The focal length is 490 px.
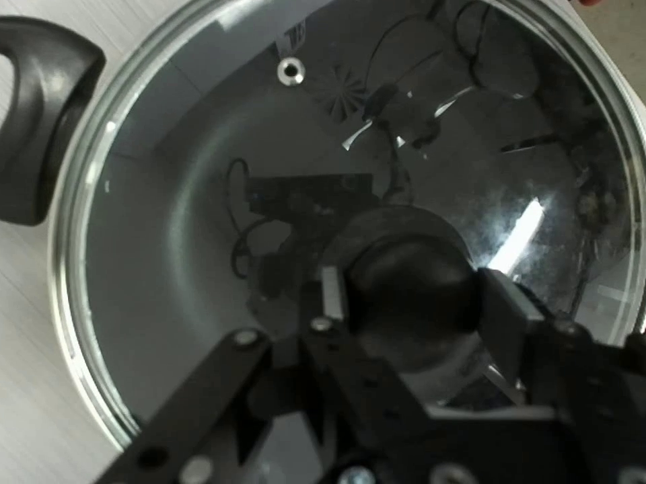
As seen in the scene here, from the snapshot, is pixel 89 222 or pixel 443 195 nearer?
pixel 89 222

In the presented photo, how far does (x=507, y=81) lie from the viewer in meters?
0.21

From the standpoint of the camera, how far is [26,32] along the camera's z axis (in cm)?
19.5

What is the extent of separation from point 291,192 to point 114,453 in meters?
0.22

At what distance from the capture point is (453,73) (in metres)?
0.21

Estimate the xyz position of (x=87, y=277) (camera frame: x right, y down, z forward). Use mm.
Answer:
(-95, 14, 198)

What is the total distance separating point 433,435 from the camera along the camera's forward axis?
0.271 ft

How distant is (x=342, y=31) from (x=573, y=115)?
0.346 feet

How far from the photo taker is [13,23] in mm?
194

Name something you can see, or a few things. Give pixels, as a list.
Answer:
- lid (210,202)

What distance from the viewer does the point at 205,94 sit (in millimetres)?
197

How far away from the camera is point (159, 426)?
90 millimetres

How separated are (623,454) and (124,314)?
0.18 meters

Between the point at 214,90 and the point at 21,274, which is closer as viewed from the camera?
the point at 214,90

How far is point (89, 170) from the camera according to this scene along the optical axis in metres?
0.19

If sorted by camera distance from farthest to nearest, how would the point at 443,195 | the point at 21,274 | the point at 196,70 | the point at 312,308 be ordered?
the point at 21,274 > the point at 443,195 > the point at 196,70 > the point at 312,308

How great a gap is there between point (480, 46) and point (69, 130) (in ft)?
0.57

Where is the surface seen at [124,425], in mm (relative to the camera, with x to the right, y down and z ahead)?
(-79, 73, 196)
